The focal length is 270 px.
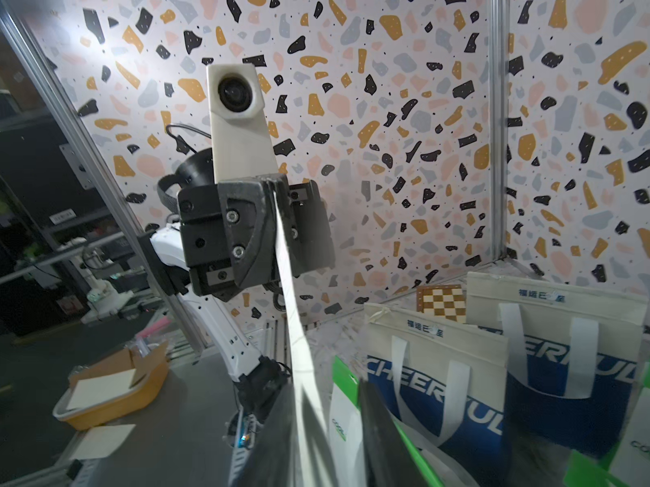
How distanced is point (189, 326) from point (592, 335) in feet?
3.015

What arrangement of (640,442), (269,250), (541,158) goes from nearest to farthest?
(269,250), (640,442), (541,158)

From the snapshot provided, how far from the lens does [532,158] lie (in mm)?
682

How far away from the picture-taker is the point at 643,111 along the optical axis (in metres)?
0.450

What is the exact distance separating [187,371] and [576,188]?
1.089 meters

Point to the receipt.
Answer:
(289, 295)

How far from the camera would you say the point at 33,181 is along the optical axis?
71.0cm

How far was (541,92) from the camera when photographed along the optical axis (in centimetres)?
61.3

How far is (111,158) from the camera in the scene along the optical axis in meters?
0.670

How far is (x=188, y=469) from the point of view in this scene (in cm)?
56.1

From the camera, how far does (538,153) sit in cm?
66.3

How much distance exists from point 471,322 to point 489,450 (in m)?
0.161

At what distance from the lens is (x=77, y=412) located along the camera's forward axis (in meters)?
0.678

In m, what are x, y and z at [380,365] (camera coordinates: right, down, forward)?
(0.090, 0.181, 0.436)

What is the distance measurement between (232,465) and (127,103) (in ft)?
2.520

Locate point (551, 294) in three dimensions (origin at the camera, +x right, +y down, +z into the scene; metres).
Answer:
(0.310, 0.065, 0.368)

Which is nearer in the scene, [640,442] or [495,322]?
[640,442]

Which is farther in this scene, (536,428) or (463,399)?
(536,428)
